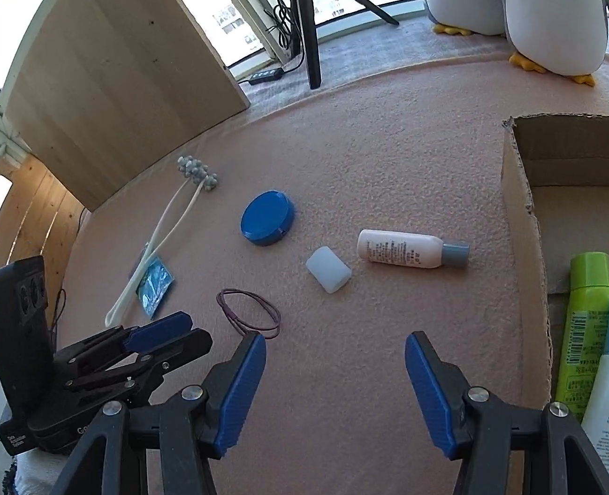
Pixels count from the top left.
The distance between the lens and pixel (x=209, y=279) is 26.8 cm.
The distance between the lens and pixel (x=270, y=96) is 38.1 cm.
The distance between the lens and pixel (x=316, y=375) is 17.9 cm.
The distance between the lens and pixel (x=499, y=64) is 21.7 cm.
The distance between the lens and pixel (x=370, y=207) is 21.5 cm.
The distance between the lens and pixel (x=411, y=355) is 10.2 cm.
